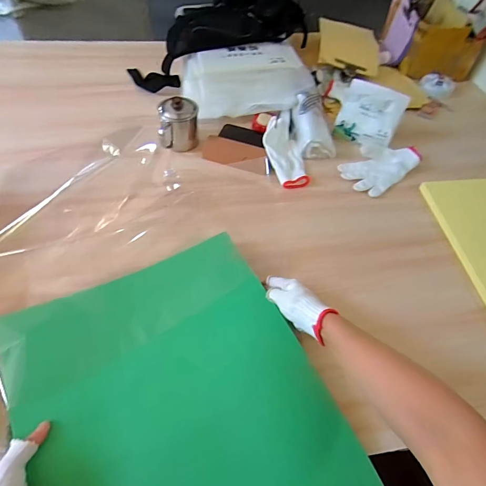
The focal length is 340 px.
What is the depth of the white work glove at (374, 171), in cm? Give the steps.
Edges: (344, 179), (419, 154)
Real span ≈ 20.9 cm
Span in pixels = √((419 − 344)² + (179 − 154)²) = 79 px
Distance = focal length × real span ÷ span in pixels = 340 × 20.9 ÷ 79 = 89.9 cm
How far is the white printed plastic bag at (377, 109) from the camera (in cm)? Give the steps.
Edges: (340, 98), (399, 122)
Real span ≈ 17.3 cm
Span in pixels = √((399 − 340)² + (122 − 98)²) = 64 px
Distance = focal length × real span ÷ span in pixels = 340 × 17.3 ÷ 64 = 91.9 cm
